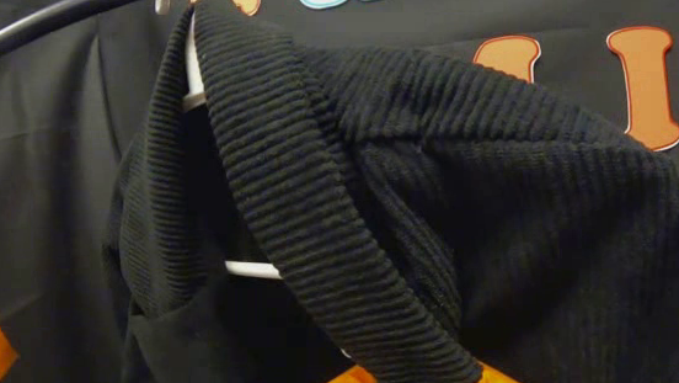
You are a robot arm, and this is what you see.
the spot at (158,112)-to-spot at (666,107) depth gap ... 19in
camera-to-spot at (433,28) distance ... 29in
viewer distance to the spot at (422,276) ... 4in
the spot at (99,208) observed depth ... 38in
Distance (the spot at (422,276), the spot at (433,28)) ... 30in
